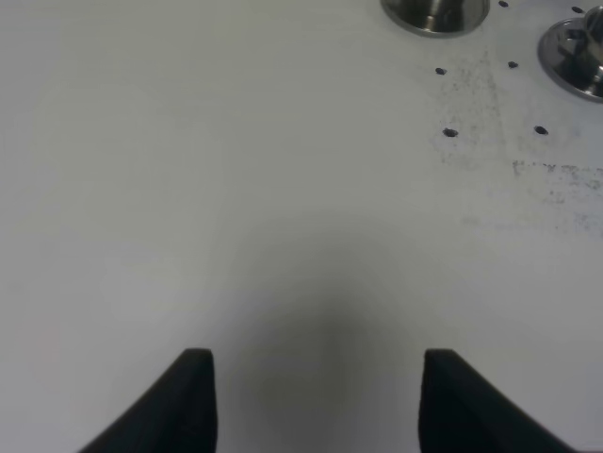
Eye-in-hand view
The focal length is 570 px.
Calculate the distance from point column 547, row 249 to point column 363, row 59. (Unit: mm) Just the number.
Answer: 206
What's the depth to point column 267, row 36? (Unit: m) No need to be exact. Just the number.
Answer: 0.47
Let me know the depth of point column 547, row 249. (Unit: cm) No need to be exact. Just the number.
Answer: 37
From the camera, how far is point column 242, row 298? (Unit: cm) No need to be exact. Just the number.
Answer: 33
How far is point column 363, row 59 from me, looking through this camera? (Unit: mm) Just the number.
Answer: 460
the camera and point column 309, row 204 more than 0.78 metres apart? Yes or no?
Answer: No
